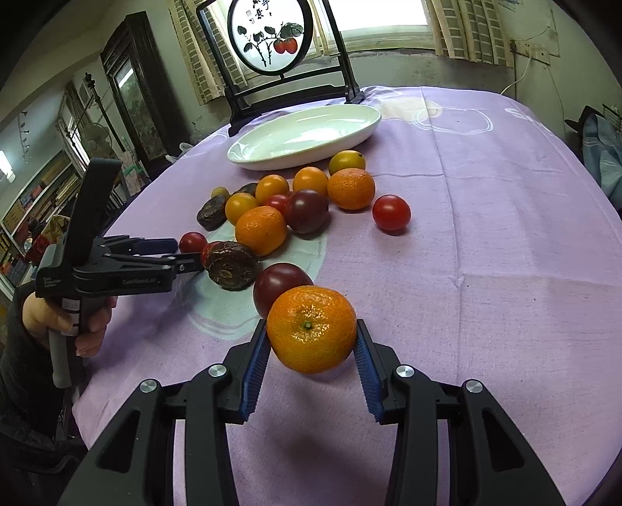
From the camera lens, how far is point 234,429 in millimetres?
115

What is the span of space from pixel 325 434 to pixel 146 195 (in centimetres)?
58.6

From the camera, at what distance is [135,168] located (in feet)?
4.603

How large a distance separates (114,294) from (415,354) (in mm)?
203

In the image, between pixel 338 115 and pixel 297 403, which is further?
pixel 338 115

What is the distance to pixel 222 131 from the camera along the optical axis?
609mm

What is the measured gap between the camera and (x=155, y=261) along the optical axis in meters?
0.158

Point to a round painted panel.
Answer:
[269, 35]

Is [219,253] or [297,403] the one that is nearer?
[297,403]

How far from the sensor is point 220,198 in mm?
272

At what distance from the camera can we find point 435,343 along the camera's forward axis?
12.0cm

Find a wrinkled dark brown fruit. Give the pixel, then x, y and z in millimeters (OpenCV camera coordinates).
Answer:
[231,266], at (-60, 1, 174)

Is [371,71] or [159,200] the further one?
[371,71]

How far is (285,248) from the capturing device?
20.9 centimetres

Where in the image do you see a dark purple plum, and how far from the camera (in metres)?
(280, 281), 0.138 metres

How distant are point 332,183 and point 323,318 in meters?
0.147

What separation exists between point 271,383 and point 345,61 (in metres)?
0.590

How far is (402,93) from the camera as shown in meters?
0.433

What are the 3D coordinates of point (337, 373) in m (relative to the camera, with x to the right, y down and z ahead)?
(0.014, 0.061, 0.127)

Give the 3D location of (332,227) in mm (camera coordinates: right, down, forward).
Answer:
(18, -33, 209)

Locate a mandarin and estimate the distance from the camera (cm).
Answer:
[311, 328], 9.7 cm
